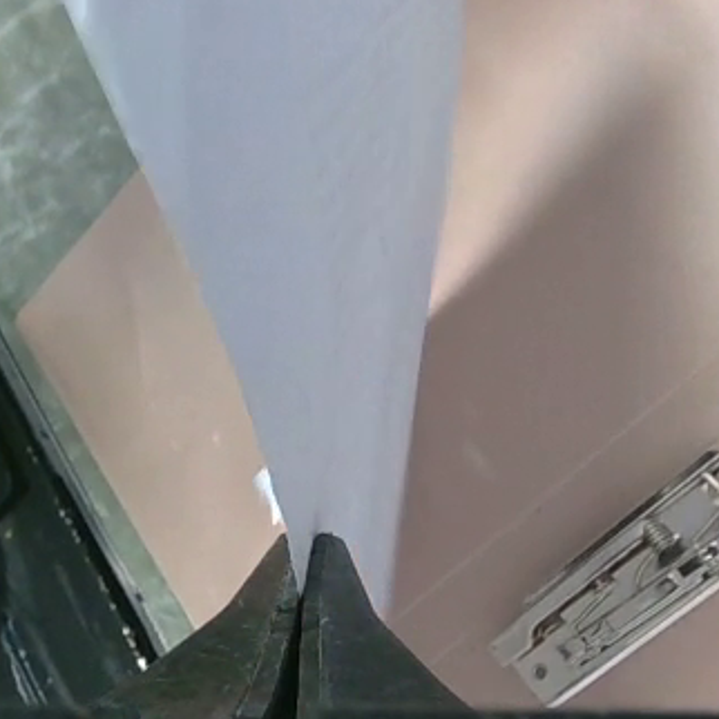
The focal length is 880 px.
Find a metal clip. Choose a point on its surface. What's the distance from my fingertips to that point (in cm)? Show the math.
Where the fingertips would meet: at (310, 555), depth ≈ 14.9 cm
Metal clip: at (713, 519), depth ≈ 27.6 cm
Forward = object depth - fingertip depth = 27.6 - 14.9 = 12.7 cm
Right of the fingertips ≈ 12.2 cm
Down from the fingertips ≈ 0.4 cm
Total distance = sqrt(forward^2 + right^2 + down^2) = sqrt(12.7^2 + 12.2^2 + 0.4^2) = 17.6 cm
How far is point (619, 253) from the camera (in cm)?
29.6
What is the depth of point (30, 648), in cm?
41.2
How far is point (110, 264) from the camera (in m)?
0.407
